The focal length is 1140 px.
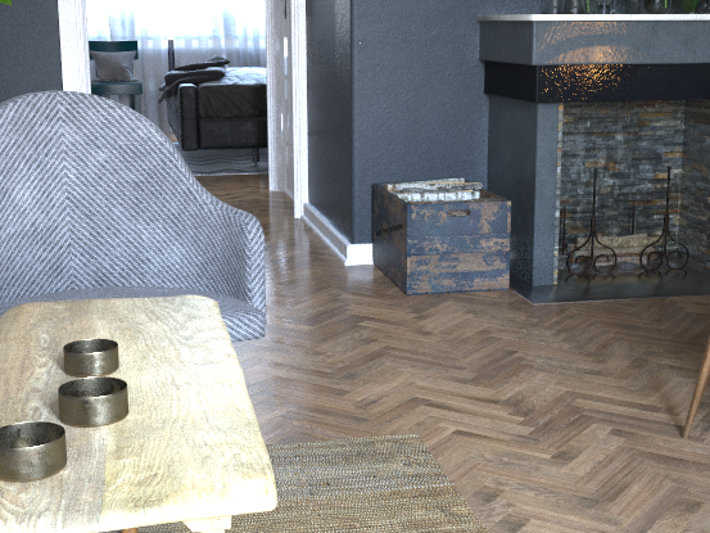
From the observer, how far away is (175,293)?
230 cm

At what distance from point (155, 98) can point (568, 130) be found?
594 cm

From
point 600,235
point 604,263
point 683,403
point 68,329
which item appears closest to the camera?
point 68,329

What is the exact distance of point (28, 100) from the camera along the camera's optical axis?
2318mm

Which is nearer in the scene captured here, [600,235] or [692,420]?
[692,420]

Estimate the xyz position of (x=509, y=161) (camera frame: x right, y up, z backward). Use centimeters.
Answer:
(59, 40, -434)

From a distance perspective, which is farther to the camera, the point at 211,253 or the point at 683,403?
the point at 683,403

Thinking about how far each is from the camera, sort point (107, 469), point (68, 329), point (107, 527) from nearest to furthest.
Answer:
point (107, 527) < point (107, 469) < point (68, 329)

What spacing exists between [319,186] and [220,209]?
9.75 ft

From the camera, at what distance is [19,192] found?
7.53 ft

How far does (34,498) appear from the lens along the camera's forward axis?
39.3 inches

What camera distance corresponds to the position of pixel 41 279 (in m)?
2.35

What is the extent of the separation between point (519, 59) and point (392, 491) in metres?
2.15

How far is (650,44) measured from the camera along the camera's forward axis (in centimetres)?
399

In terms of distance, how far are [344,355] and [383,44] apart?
158 centimetres

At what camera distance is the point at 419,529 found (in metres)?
2.16

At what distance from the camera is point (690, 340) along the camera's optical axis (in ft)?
11.3

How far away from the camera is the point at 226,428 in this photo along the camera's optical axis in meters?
1.16

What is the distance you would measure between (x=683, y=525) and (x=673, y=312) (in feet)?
5.52

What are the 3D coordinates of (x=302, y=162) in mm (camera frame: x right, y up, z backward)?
(-257, 508, -5561)

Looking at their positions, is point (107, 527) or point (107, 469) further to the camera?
point (107, 469)

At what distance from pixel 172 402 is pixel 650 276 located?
10.9 feet

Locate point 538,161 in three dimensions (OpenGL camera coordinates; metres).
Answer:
(0.66, 0.38, -4.06)
